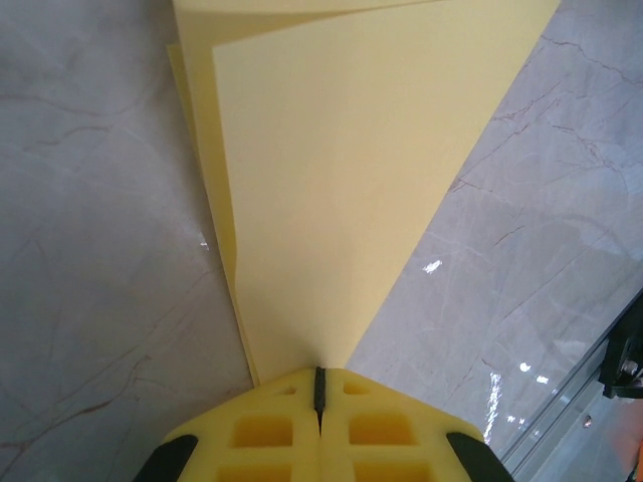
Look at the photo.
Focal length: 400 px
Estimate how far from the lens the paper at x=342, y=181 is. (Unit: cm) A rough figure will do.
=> 8
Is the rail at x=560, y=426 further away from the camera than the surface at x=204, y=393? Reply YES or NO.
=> YES
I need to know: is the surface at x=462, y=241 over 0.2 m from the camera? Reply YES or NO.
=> NO
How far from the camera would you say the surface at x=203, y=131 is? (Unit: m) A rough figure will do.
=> 0.06
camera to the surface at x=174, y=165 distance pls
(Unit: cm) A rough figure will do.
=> 6
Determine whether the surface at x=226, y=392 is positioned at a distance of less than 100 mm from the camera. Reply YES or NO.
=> YES
